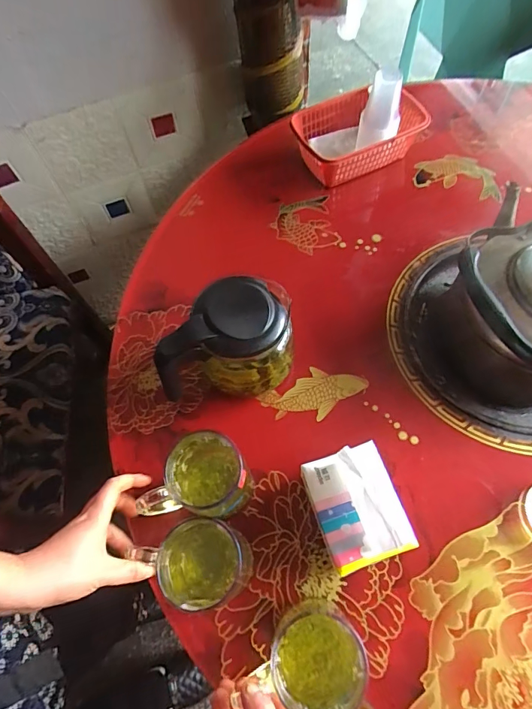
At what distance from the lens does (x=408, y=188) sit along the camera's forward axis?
82.4 cm

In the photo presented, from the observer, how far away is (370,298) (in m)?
0.660

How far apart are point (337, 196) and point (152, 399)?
51.4cm

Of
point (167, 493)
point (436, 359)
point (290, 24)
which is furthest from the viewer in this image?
point (290, 24)

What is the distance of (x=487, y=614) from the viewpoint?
18.06 inches

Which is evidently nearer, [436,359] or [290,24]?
[436,359]

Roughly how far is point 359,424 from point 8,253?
2.569 ft

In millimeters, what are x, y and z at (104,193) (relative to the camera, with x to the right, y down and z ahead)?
(-382, -380, 987)

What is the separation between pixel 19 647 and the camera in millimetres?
512

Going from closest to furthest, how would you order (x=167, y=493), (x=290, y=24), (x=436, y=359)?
(x=167, y=493) → (x=436, y=359) → (x=290, y=24)

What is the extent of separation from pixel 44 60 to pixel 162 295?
58.4 centimetres

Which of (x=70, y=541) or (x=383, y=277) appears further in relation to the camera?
(x=383, y=277)

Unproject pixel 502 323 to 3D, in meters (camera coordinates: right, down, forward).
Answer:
(0.281, -0.037, 0.497)

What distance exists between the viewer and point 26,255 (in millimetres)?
895

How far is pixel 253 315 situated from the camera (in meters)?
0.482

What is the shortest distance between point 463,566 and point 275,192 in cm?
65.0

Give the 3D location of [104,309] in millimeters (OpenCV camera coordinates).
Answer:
(-512, -142, 1331)

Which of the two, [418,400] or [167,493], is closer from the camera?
[167,493]

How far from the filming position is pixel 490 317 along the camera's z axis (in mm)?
505

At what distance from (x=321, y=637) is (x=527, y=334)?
0.403 metres

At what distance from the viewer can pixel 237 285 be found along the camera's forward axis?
1.655 feet

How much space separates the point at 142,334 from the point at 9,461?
1.313 ft

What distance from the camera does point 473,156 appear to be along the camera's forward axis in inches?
31.79
